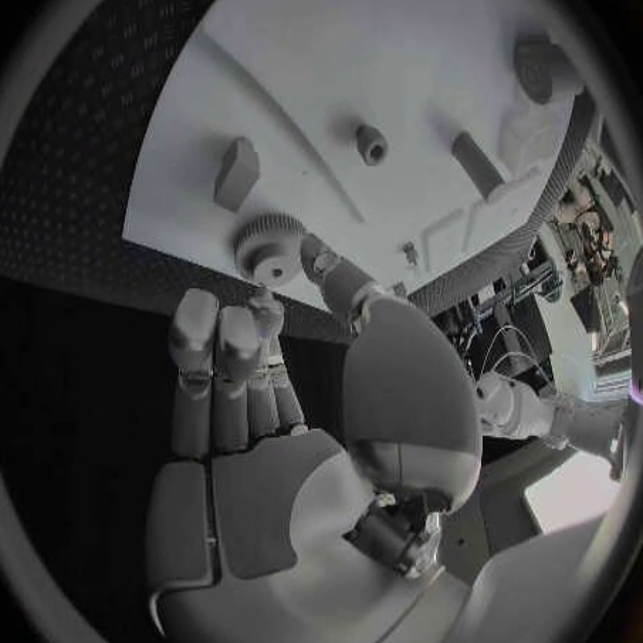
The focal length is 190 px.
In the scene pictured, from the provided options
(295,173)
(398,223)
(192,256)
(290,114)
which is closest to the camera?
(290,114)

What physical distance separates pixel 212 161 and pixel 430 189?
0.487 ft

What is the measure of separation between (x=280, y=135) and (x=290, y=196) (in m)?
0.037

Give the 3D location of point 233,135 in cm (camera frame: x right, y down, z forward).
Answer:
(-4.1, -7.2, 7.0)

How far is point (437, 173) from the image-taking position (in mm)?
109

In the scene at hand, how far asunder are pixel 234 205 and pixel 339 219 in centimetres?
8.9

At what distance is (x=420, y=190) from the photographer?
12.2 centimetres

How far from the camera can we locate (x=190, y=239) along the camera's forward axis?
11.2cm

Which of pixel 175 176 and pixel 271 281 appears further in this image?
pixel 271 281

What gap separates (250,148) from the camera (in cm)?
7.2

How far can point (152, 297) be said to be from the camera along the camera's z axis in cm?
14.3

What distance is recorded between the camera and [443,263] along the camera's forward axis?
0.263 meters

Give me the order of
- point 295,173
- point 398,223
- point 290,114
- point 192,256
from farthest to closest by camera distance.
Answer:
point 398,223 → point 192,256 → point 295,173 → point 290,114

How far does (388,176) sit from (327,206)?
0.046m

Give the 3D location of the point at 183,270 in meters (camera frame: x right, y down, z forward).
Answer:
(-0.116, -0.035, 0.135)

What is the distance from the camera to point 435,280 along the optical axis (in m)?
0.339

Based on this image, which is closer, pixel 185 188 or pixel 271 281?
pixel 185 188

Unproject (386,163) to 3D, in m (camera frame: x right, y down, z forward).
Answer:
(0.040, -0.074, 0.096)

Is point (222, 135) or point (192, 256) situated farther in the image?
point (192, 256)

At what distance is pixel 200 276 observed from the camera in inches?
5.86

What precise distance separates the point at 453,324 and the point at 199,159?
1.505m

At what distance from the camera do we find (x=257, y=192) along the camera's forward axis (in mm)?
103

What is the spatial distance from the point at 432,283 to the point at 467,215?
0.621 ft
